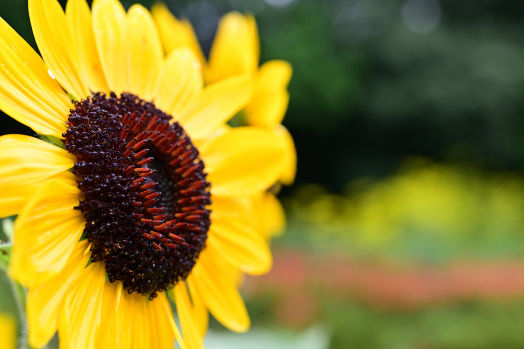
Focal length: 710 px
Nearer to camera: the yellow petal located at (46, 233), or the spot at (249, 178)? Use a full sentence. Comparing the yellow petal located at (46, 233) with the spot at (249, 178), the nearer to the camera is the yellow petal located at (46, 233).
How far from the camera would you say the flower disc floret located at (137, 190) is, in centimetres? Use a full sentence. The distance between the lens and the flower disc floret located at (137, 190) is 23.9 centimetres.
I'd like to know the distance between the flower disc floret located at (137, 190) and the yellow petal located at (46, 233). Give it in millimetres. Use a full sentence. The straight-line distance between the flower disc floret located at (137, 190) and the yellow petal located at (46, 233) is 37 millimetres.
